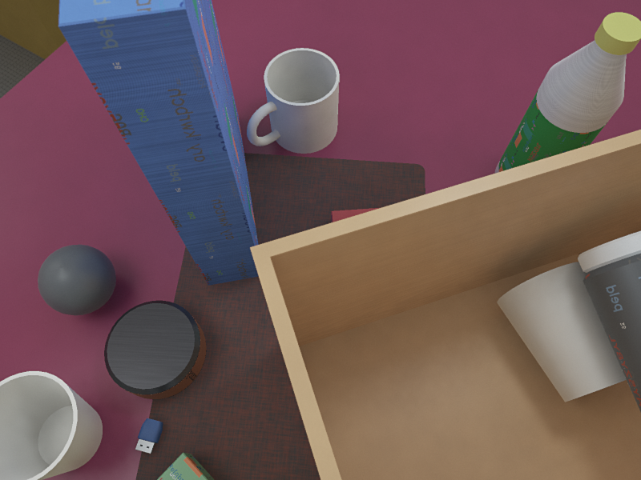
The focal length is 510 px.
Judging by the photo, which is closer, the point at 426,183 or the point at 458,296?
the point at 458,296

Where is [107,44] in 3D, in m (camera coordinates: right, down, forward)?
(-0.098, -0.090, 0.238)

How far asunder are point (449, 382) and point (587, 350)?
121mm

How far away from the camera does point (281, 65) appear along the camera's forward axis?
1.808 feet

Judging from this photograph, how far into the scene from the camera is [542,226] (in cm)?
40.6

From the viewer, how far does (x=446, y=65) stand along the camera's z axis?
0.641m

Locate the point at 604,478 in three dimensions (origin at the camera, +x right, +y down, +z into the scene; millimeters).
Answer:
(241, 203, 436)

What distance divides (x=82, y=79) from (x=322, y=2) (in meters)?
0.325

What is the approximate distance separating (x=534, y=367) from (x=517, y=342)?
0.088ft

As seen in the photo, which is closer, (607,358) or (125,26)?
(125,26)

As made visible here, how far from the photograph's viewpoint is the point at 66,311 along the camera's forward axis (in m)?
0.465

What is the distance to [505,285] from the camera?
0.511m

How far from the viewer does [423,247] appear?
35.9 cm

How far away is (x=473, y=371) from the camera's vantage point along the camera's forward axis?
1.559 feet

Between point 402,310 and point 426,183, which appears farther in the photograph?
point 426,183

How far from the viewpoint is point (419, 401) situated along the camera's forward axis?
464 millimetres

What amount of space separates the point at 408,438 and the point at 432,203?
24.5 cm
